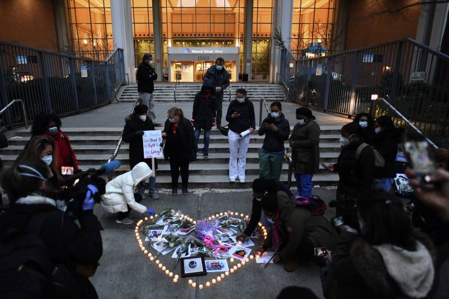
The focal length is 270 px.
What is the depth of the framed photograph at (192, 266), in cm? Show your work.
Edge pixels: (180, 266), (205, 266)
True size ≈ 31.8 cm
Apparent size = 205 − 180 = 25 px
Depth = focal length × true size / apparent size = 270 × 31.8 / 25 = 343.4 cm
